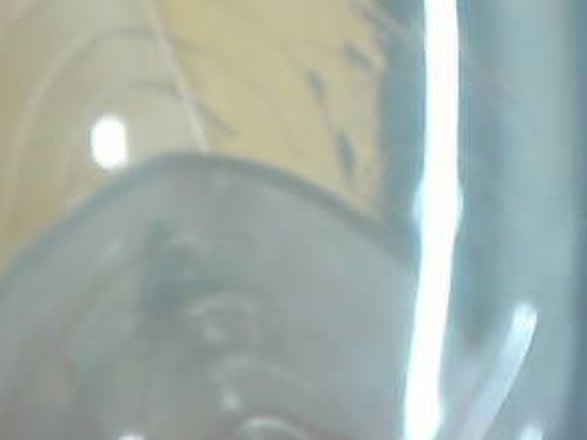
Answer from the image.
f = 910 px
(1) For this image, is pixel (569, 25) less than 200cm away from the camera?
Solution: Yep
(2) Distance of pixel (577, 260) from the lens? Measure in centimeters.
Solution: About 164.0cm
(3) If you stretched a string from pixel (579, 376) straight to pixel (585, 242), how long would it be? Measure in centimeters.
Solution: About 25.0cm
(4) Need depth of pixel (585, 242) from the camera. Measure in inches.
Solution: About 63.9in
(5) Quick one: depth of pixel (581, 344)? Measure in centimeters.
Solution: About 167.3cm
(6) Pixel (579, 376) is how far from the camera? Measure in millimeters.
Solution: About 1687mm
